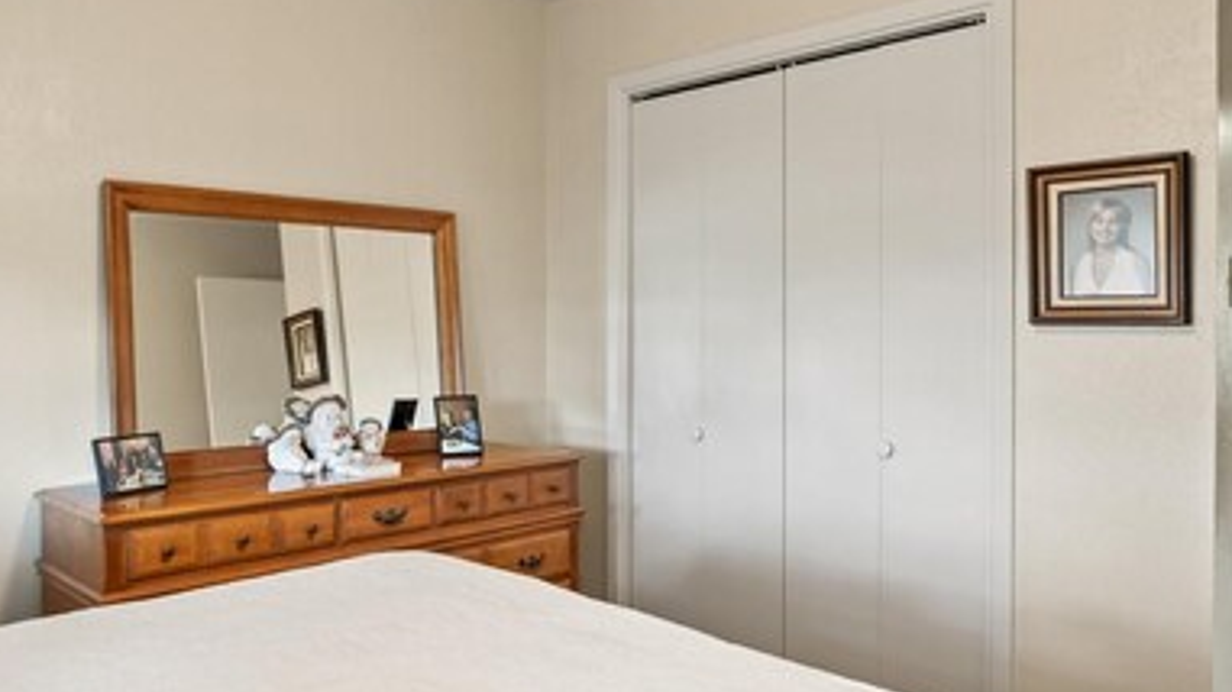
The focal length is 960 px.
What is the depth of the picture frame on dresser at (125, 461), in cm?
256.2
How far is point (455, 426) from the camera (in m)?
3.34
